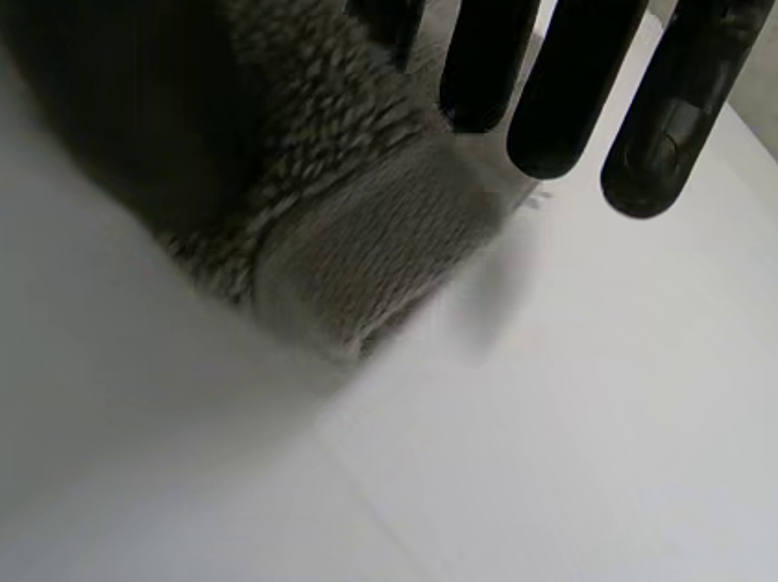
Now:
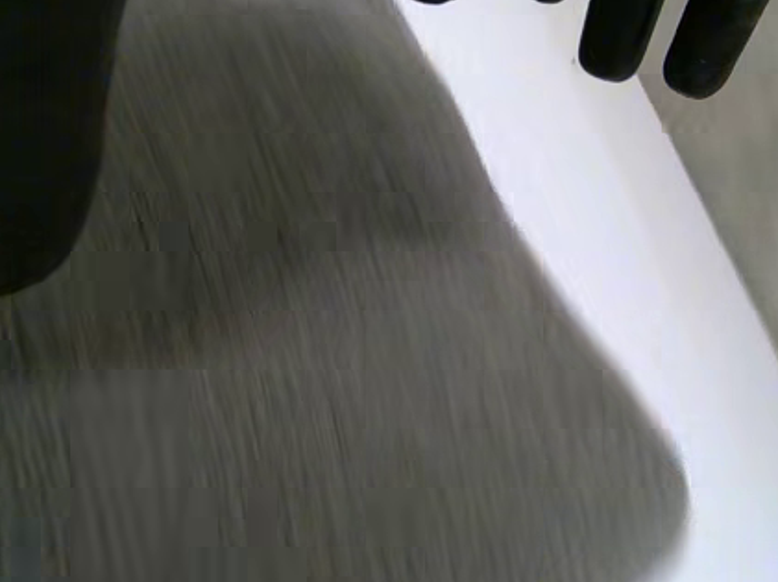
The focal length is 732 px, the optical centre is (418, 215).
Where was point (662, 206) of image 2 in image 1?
out of view
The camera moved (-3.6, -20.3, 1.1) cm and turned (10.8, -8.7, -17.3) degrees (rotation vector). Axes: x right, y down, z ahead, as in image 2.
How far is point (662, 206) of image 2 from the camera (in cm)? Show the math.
Match in image 1: out of view, so can't triangulate
Estimated depth ≈ 54.7 cm
